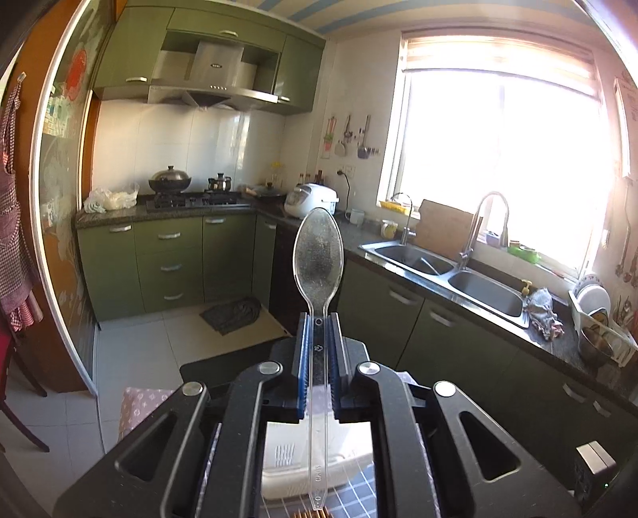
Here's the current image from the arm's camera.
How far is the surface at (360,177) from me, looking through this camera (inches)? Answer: 64.7
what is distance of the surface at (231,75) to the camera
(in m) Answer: 1.339
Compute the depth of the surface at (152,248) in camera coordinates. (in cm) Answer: 129.0
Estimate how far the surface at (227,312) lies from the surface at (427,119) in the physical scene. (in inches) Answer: 78.1
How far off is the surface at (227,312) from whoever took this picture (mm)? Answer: 1757
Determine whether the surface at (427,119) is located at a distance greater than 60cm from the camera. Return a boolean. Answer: true
